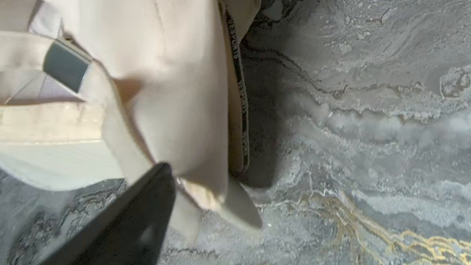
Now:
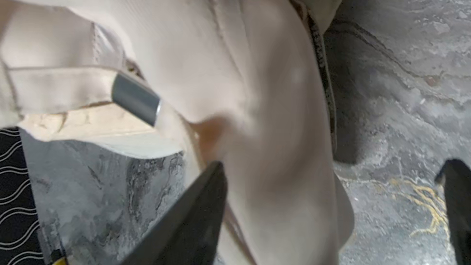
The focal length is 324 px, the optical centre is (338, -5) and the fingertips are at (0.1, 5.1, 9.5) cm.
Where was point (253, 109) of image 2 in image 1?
[170, 59]
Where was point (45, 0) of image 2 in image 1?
out of view
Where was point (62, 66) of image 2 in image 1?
[4, 30]
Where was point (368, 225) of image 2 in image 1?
[280, 251]
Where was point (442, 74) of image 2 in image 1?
[346, 87]
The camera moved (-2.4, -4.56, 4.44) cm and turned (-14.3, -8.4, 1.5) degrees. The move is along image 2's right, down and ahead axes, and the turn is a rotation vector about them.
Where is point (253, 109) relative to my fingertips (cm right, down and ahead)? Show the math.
In image 1: (170, 59)
Lens distortion: small
Without the rotation = (170, 59) rotated by (14.3, 8.4, -1.5) degrees = (229, -21)
Disparity in y = -21 − 109 = -130 px
Pixels from centre = -21 − (-5) = -16 px
Depth = (focal length × move down − pixels from centre × move ahead) / disparity = (324 × (-4.56) − (-16) × 4.44) / (-130) = (-1477.44 − (-71.04)) / (-130) = -1406.4 / (-130) = 10.8 cm
Right of the camera ≈ -2.8 cm
Down from the camera ≈ 3.5 cm
Offset = (right, down, depth) − fingertips = (-2.8, 3.5, 10.8) − (0.1, 5.1, 9.5) = (-2.9, -1.6, 1.3) cm
Would the fingertips close on that exact spot? no
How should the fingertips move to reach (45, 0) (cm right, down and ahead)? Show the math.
In image 1: out of view, so can't triangulate
Depth by eye ≈ 9.5 cm
Right of the camera = (x − centre x) × depth / focal length = (45 − 338) × 9.5 / 324 = -8.6 cm
Down from the camera = (y − centre y) × depth / focal length = (0 − (-5)) × 9.5 / 324 = 0.1 cm
Offset = (right, down, depth) − fingertips = (-8.6, 0.1, 9.5) − (0.1, 5.1, 9.5) = (-8.7, -5.0, 0.0) cm
Would the fingertips close on that exact spot? no
